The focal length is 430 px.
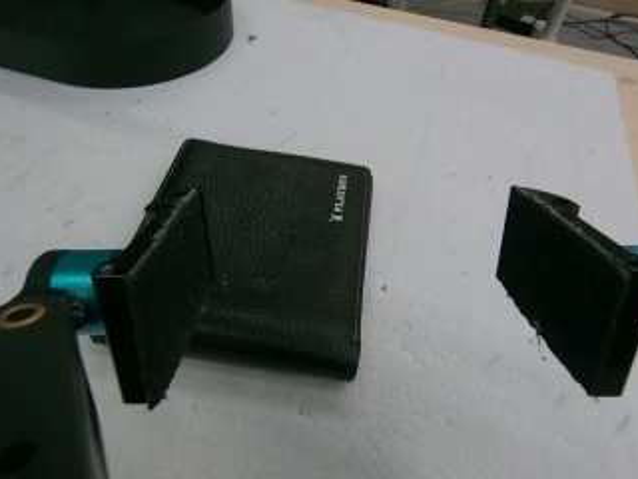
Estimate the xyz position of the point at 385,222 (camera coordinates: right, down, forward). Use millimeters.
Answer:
(32, -8, 207)

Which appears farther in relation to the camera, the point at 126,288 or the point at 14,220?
the point at 14,220

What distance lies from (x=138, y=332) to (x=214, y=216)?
0.114 m

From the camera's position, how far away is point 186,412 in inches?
5.73

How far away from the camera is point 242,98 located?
26.9cm

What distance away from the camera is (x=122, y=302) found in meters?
0.073

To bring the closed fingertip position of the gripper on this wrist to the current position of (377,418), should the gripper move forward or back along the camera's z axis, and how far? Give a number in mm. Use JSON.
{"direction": "forward", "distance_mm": 35}

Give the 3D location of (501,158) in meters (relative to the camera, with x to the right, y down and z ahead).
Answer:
(0.104, -0.046, 0.245)

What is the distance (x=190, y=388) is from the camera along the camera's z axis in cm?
15.1

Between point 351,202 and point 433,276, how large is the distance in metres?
0.049

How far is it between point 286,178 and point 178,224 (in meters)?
0.115

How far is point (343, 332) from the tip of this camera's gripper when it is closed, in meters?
0.048

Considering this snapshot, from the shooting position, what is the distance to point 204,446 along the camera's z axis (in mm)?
139

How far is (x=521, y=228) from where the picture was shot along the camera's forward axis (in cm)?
10.4

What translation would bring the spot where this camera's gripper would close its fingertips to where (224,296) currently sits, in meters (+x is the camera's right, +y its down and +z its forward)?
(-0.044, 0.013, 0.048)

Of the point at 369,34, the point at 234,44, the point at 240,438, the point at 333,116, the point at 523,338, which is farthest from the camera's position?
the point at 369,34

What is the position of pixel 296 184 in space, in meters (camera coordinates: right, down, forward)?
(-0.011, -0.025, 0.202)

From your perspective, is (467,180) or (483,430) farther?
(467,180)

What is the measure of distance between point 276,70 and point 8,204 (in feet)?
0.578

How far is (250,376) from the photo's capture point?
15.5cm

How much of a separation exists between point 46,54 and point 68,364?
0.266 metres

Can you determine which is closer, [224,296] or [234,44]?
[224,296]

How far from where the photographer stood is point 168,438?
14.0cm

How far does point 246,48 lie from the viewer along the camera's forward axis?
12.16 inches

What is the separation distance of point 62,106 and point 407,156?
204 millimetres

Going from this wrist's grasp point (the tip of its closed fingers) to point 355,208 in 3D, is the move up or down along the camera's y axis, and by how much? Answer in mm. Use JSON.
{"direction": "up", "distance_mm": 22}

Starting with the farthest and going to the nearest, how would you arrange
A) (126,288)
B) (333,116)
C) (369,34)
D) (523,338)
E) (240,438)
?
(369,34) → (333,116) → (523,338) → (240,438) → (126,288)
